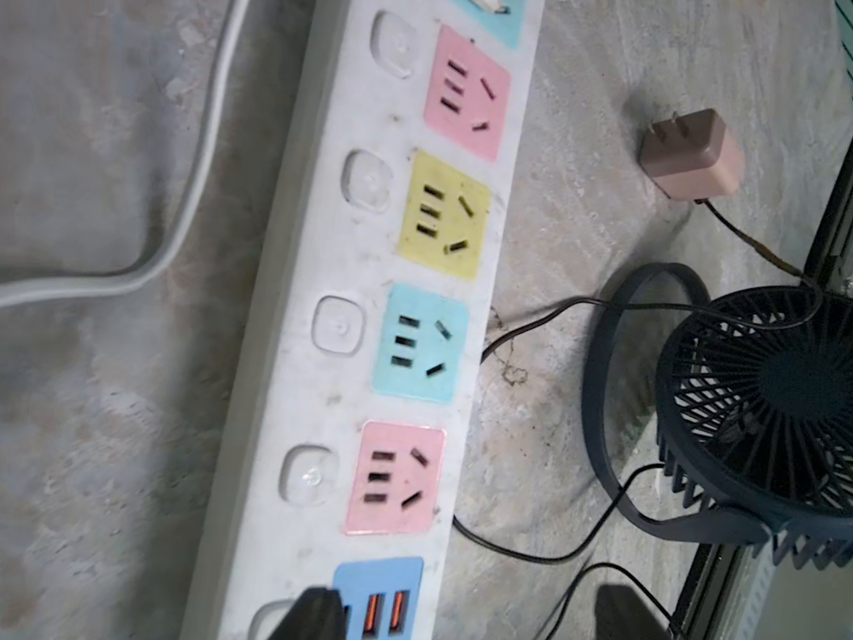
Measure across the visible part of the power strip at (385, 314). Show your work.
Actual size ≈ 7.7 cm
Edge pixels: (255, 291), (483, 332)
Size in pixels = √((483 - 255)² + (332 - 291)²) = 232 px
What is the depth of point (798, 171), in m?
0.446
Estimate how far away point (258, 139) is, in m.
0.155
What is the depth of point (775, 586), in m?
0.454
